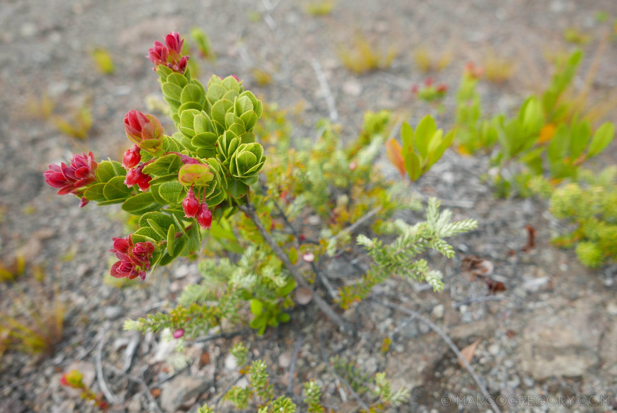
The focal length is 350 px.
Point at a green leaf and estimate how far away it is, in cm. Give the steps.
Position in the image: (424, 134)
Opposite edges: (414, 179), (429, 115)
Size in pixels = sqrt((429 - 414)**2 + (179 - 115)**2) = 66 px
Actual size ~ 4.2 cm
Distance = focal length * actual size / size in pixels = 350 * 4.2 / 66 = 22.3 cm
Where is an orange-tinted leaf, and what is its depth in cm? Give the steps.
Position in the image: (395, 155)
Opposite edges: (390, 139), (404, 177)
Size in pixels = sqrt((404 - 390)**2 + (177 - 139)**2) = 40 px
Actual size ~ 2.7 cm
Distance = focal length * actual size / size in pixels = 350 * 2.7 / 40 = 23.6 cm
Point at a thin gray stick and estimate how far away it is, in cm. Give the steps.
Position in the image: (291, 266)
Opposite edges: (242, 205), (344, 330)
Size in pixels = sqrt((344 - 242)**2 + (330 - 205)**2) = 161 px
Actual size ~ 9.7 cm
Distance = focal length * actual size / size in pixels = 350 * 9.7 / 161 = 21.1 cm
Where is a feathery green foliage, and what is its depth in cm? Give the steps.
Position in the image: (407, 252)
Opposite edges: (340, 297), (471, 219)
Size in pixels = sqrt((471 - 340)**2 + (297 - 219)**2) = 152 px
Actual size ~ 8.6 cm
Distance = focal length * actual size / size in pixels = 350 * 8.6 / 152 = 19.8 cm
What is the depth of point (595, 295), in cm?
24.6
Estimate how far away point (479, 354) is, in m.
0.232
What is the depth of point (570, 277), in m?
0.258
